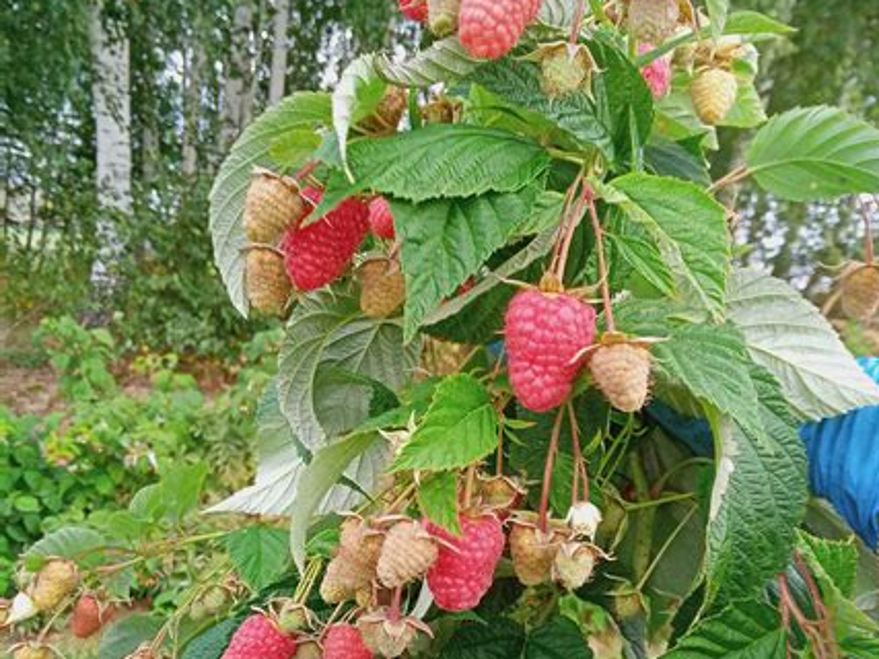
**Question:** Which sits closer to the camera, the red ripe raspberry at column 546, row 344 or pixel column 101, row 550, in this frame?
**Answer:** the red ripe raspberry at column 546, row 344

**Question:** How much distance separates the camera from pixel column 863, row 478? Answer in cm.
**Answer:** 41.3 cm

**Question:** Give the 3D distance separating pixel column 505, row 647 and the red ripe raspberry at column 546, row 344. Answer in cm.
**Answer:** 12.2 cm

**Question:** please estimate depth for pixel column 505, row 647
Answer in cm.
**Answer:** 40.9 cm

